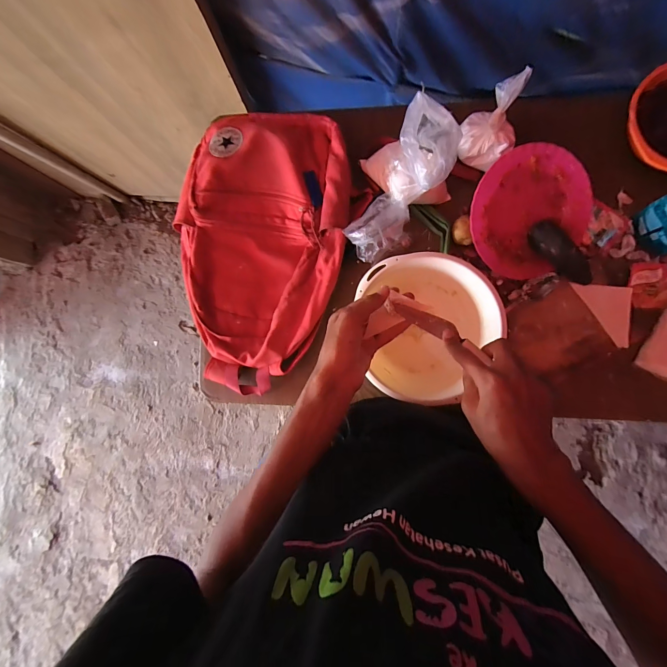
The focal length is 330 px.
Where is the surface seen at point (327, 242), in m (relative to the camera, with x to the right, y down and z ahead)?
(-0.011, -0.167, 0.601)

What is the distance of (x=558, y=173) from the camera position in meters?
0.56

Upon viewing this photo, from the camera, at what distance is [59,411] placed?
152.2cm

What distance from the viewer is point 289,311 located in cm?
60.8

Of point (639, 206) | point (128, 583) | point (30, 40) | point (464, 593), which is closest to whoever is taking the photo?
point (464, 593)

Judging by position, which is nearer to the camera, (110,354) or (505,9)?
(505,9)

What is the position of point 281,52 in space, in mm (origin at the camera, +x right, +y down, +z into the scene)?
(-133, -718, 836)

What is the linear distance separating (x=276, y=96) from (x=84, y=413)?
1564 millimetres

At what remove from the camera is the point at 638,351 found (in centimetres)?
58.0

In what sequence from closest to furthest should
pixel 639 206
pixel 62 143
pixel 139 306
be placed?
pixel 639 206
pixel 62 143
pixel 139 306

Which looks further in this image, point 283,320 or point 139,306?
point 139,306

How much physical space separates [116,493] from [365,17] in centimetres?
192.4

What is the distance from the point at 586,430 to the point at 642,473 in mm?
247

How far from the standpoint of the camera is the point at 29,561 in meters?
1.50

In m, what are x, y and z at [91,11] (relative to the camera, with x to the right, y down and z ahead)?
(-0.510, -0.677, 0.688)

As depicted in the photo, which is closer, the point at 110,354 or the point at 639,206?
the point at 639,206

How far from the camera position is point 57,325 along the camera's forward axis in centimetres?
156.6

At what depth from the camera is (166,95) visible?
2.928ft

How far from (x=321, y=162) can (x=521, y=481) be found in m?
0.59

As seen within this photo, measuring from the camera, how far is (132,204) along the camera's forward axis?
4.922 ft

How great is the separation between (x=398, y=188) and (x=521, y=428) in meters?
0.44

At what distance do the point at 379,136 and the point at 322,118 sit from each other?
123 mm

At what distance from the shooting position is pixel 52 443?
151.9 cm
